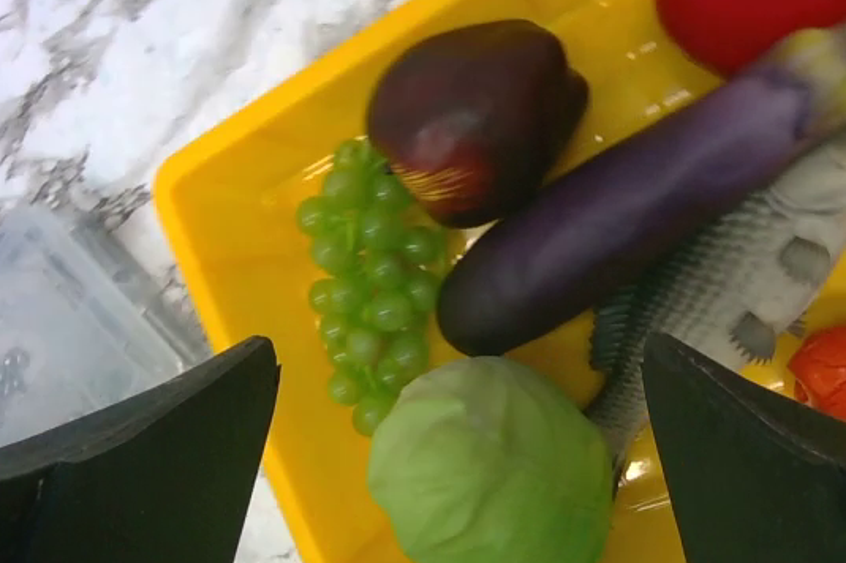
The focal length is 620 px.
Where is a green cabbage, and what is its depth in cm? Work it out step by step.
Position in the image: (487, 502)
Edge pixels: (389, 413), (601, 554)
Apparent size = √((601 − 389)² + (554 − 413)²) = 255 px
Physical size ≈ 8.9 cm
Depth = focal length × physical size / apparent size = 620 × 8.9 / 255 = 21.6 cm
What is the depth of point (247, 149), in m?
0.27
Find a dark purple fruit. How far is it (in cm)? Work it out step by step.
Position in the image: (472, 114)
Edge pixels: (407, 177), (562, 44)
Apparent size = √((562 − 407)² + (177 − 44)²) = 204 px
Physical size ≈ 7.5 cm
Depth = focal length × physical size / apparent size = 620 × 7.5 / 204 = 22.8 cm
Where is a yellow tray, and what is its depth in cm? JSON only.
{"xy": [258, 223], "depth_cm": 31.0}
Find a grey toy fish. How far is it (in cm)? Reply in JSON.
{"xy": [748, 282], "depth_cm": 22.3}
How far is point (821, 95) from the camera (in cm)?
17.8
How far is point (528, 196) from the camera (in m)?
0.24
